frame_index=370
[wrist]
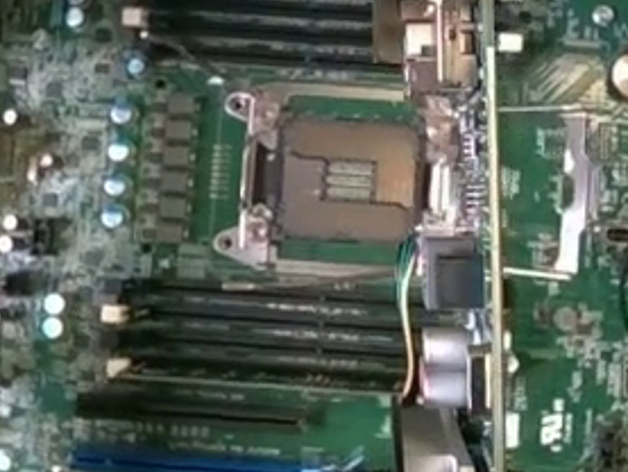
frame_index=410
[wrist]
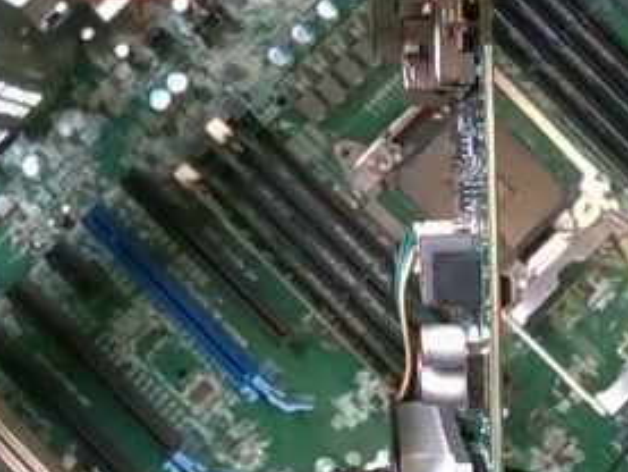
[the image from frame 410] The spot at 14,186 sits 361 mm from the camera.
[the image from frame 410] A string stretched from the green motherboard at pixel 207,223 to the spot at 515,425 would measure 145 mm.
